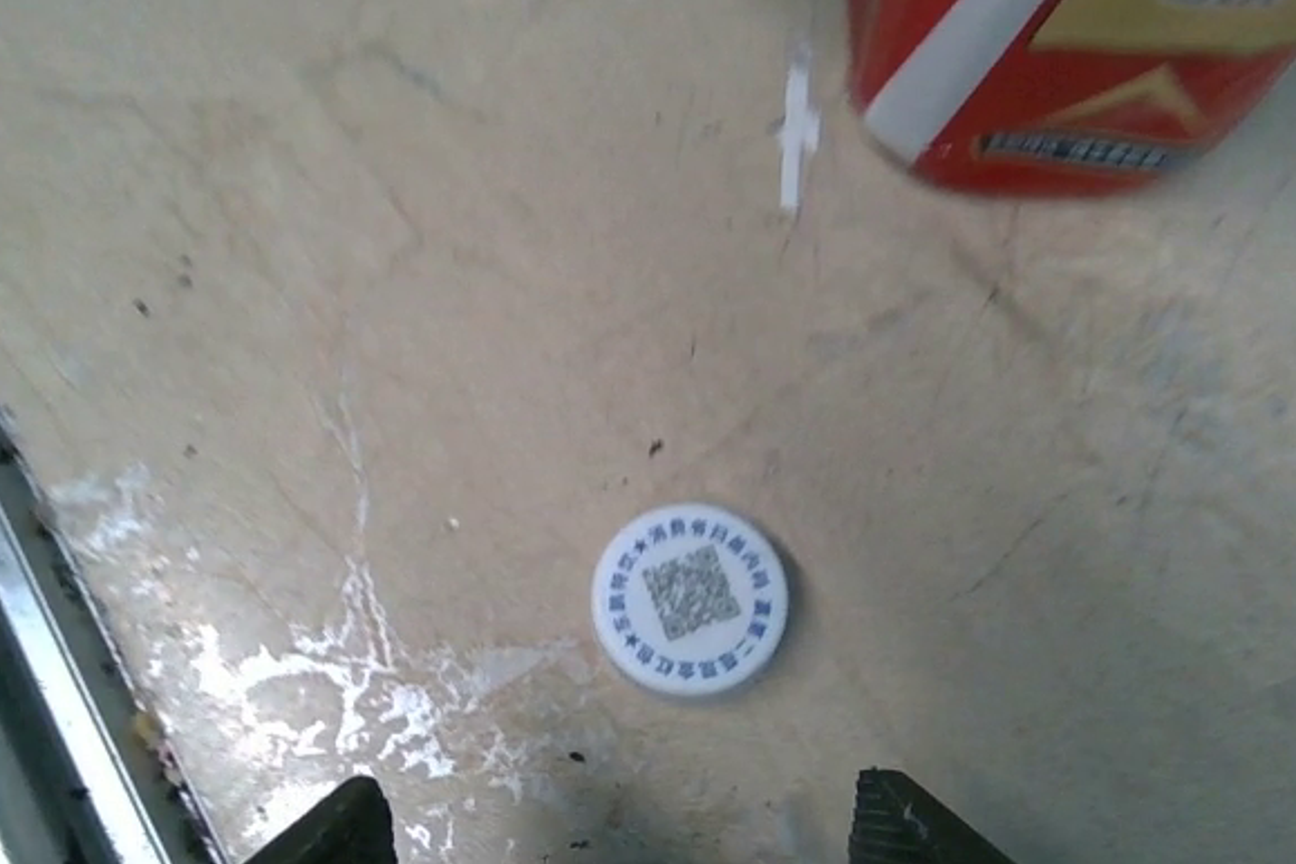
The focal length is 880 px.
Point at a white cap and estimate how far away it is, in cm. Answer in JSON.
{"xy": [688, 589], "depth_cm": 13.1}
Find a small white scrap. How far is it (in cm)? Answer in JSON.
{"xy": [802, 119], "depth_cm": 16.5}
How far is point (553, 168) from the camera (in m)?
0.164
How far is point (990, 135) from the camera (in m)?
0.143
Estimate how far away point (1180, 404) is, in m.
0.147
